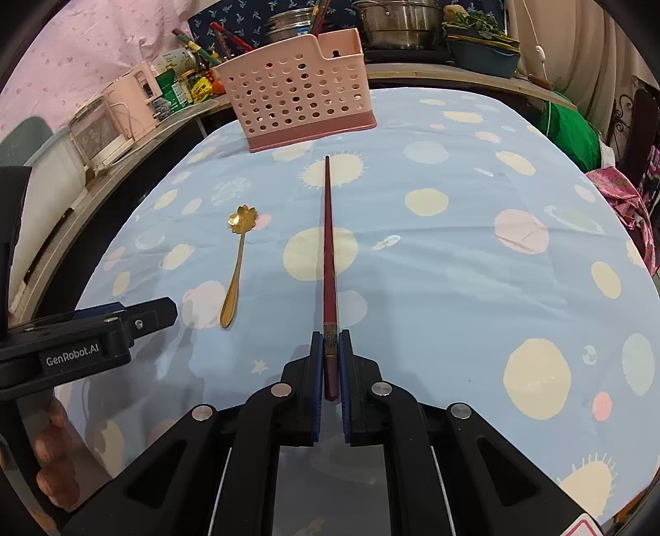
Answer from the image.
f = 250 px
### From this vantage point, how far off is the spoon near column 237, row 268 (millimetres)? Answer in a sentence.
The camera is separated from the spoon near column 237, row 268 by 187mm.

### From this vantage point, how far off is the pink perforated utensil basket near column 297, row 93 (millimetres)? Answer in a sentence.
The camera is separated from the pink perforated utensil basket near column 297, row 93 by 256mm.

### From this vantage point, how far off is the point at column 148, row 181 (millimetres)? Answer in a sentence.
The camera is separated from the point at column 148, row 181 by 536mm.

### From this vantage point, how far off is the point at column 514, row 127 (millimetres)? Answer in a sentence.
The camera is separated from the point at column 514, row 127 by 258mm.

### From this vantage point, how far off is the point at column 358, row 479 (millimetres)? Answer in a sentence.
The camera is separated from the point at column 358, row 479 by 90mm.

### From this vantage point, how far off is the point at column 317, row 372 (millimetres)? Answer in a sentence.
The camera is separated from the point at column 317, row 372 by 88mm.

